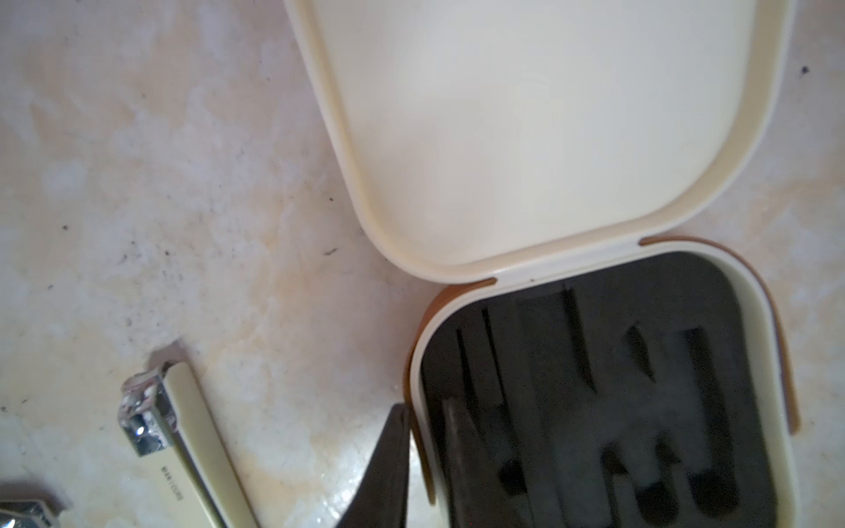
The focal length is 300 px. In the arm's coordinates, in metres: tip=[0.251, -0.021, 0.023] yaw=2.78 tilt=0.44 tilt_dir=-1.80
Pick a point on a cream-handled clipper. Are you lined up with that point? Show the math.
Cream-handled clipper: pixel (165, 422)
Where the gripper would land: (424, 426)
Gap right in the picture ≈ -0.093 m
Gap up in the picture ≈ -0.004 m
Picture right, in the arm's axes = (cos(yaw), sin(yaw)) = (cos(2.78), sin(2.78)) = (-0.935, 0.354)
Picture up, in the arm's axes = (-sin(yaw), cos(yaw)) = (-0.354, -0.935)
Move = gap right × picture right + gap up × picture up = -0.093 × (-0.935, 0.354) + (-0.004) × (-0.354, -0.935) = (0.088, -0.029) m
New position = tip + move = (0.251, -0.021) + (0.088, -0.029) = (0.339, -0.050) m
Distance to move = √(0.088² + (-0.029)²) = 0.093 m
Lined up (within 0.02 m)? 0.093 ≥ 0.02, so no
